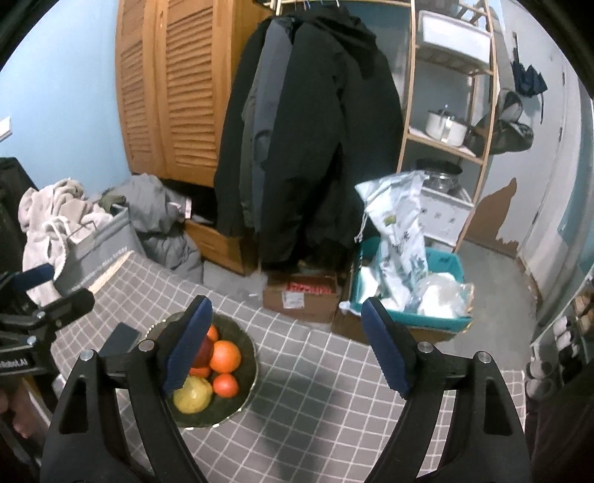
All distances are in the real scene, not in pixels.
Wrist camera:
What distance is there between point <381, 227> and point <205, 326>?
Straight-line distance, point <381, 227> to point <205, 326>: 0.475 m.
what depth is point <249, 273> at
The camera sees point <249, 273> at a depth of 1.034 m.
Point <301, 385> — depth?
From where the picture was taken, point <301, 385> is about 0.337 m away.
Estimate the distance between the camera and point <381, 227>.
The camera's distance to point <381, 227> comes out to 0.496 m.
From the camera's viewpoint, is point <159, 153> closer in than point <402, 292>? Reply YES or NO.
NO
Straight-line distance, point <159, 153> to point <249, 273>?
A straight line from point <159, 153> to point <249, 273> would be 0.680 m long.
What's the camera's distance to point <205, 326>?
From the viewpoint of this photo, point <205, 326> is 0.102 m away.
